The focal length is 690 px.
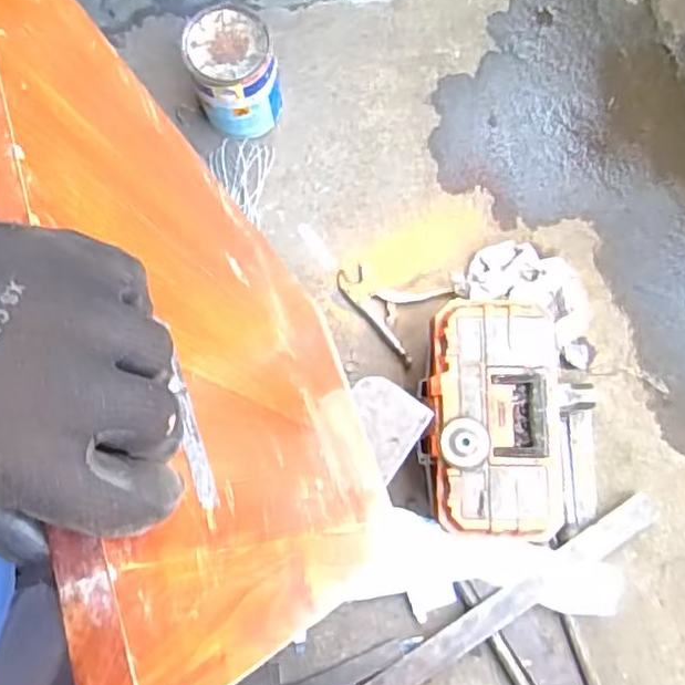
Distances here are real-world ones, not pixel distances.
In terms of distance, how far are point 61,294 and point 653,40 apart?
1.604 m

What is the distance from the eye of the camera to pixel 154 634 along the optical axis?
0.756 feet

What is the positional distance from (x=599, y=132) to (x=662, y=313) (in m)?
0.400

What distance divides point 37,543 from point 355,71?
1.412m

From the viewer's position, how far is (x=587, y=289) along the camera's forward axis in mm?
1368

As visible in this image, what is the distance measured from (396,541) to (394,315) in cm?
42.1

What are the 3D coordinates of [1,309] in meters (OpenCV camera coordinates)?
(-0.101, -0.010, 0.202)

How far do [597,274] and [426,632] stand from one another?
2.494ft

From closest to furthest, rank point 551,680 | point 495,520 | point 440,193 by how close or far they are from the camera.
point 495,520 → point 551,680 → point 440,193

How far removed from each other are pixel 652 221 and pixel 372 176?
0.570 meters

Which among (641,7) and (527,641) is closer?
(527,641)

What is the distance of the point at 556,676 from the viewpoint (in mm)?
1208

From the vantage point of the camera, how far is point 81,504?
20.5 centimetres

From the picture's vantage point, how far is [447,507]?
109.4cm

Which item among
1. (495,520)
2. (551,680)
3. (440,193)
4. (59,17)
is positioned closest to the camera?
(59,17)

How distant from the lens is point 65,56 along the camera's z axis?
1.182 ft

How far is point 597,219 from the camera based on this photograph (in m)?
1.393

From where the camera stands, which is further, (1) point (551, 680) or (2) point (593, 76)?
(2) point (593, 76)

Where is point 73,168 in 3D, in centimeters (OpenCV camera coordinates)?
(-12.5, -8.1, 31.7)

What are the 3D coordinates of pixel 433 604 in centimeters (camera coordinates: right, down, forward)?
(16.2, 46.8, 123.7)

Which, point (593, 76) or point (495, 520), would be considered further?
point (593, 76)

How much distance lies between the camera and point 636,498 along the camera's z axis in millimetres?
1247

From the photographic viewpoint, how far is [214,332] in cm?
44.5
